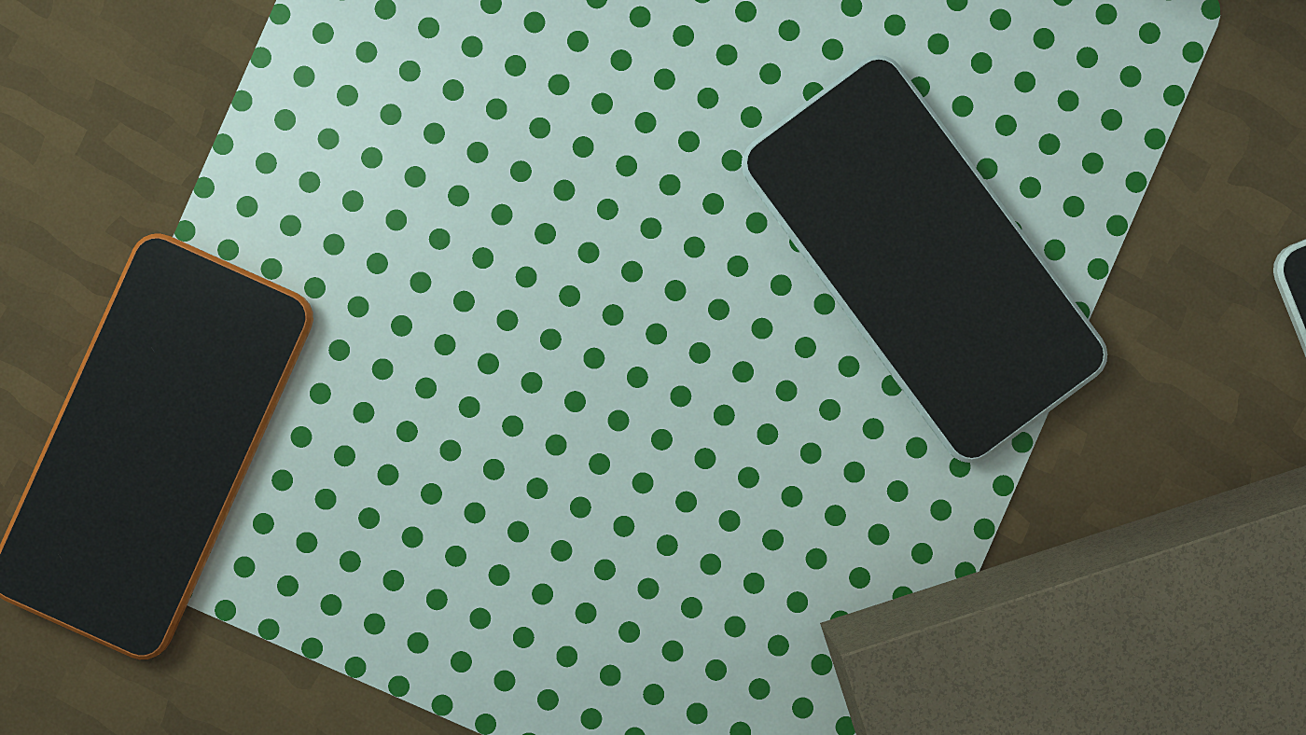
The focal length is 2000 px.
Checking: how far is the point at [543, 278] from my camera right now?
Maybe 79.3 cm.

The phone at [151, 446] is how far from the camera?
I'd say 78.4 cm.

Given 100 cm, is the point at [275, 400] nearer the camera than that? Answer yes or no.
Yes

